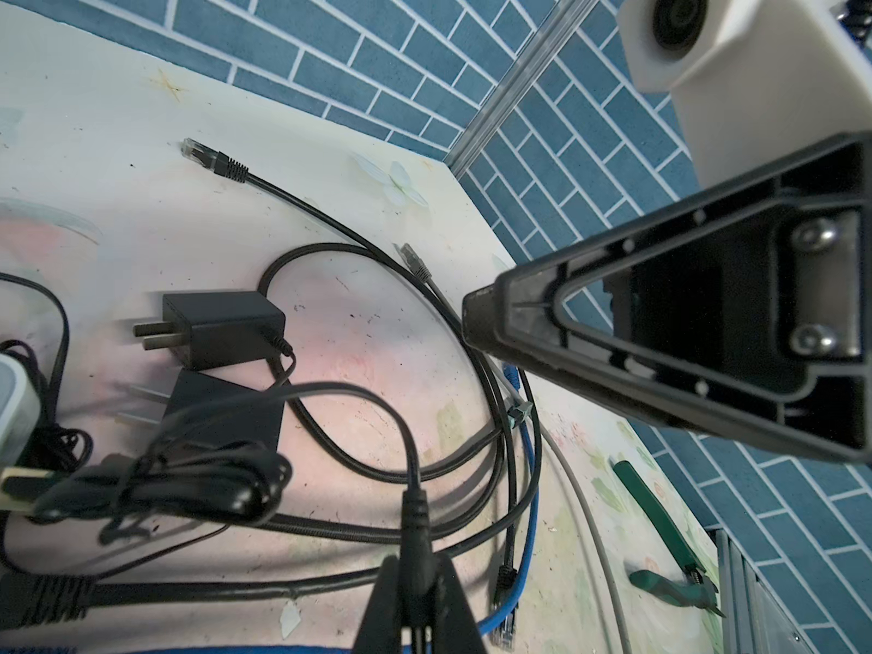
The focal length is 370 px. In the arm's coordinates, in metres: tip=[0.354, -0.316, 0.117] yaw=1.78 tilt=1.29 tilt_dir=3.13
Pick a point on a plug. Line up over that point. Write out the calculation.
Plug: at (222, 328)
Spot straight below the gripper: (261, 633)
Error right in the image ~ -0.062 m
Error up in the image ~ 0.106 m
Image right, in the arm's axes = (cos(yaw), sin(yaw)) = (cos(1.78), sin(1.78)) = (-0.208, 0.978)
Image up, in the arm's axes = (-sin(yaw), cos(yaw)) = (-0.978, -0.208)
Move = error right * image right + error up * image up = -0.062 * (-0.208, 0.978) + 0.106 * (-0.978, -0.208) = (-0.091, -0.083) m
Goal = tip + move = (0.354, -0.316) + (-0.091, -0.083) = (0.263, -0.399) m
Distance to move = sqrt((-0.091)**2 + (-0.083)**2) = 0.123 m
Lined up already (within 0.02 m)? 0.123 >= 0.02, so no
